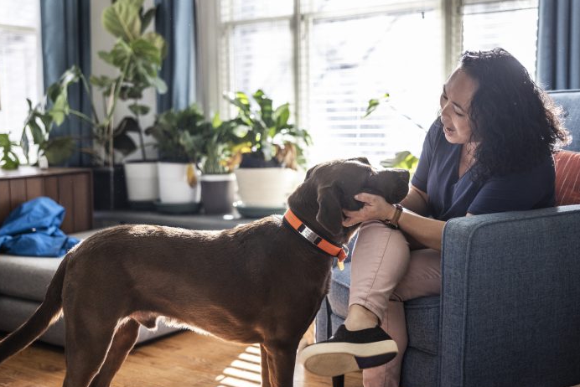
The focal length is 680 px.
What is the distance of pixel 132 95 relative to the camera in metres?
4.10

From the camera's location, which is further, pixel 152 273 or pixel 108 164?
pixel 108 164

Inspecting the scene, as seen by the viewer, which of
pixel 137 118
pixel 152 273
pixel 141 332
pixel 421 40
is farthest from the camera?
pixel 137 118

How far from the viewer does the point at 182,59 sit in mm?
4223

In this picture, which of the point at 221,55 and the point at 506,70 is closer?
the point at 506,70

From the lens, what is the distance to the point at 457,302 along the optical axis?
1726 mm

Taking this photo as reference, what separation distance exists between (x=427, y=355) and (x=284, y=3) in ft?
8.84

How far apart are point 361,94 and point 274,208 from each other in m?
0.82

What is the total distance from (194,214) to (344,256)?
2.33 m

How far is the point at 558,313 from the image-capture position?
1852 millimetres

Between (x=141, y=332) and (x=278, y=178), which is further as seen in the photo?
(x=278, y=178)

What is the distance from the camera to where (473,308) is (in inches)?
67.5

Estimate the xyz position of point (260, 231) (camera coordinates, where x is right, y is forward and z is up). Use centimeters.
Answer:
(-8, 174, -10)

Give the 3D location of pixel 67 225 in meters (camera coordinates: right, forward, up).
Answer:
(-1.23, 3.75, -0.18)

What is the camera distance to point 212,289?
1.70m

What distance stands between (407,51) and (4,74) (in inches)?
100

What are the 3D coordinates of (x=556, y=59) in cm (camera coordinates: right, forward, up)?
(114, 289, 58)

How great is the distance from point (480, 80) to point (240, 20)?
99.9 inches

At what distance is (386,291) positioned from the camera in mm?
1834

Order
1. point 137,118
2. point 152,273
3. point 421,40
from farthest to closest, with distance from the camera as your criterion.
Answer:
point 137,118 > point 421,40 > point 152,273

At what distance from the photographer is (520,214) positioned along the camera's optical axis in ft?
5.94

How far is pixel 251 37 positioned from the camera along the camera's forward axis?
13.8 ft

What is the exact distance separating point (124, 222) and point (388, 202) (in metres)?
2.56
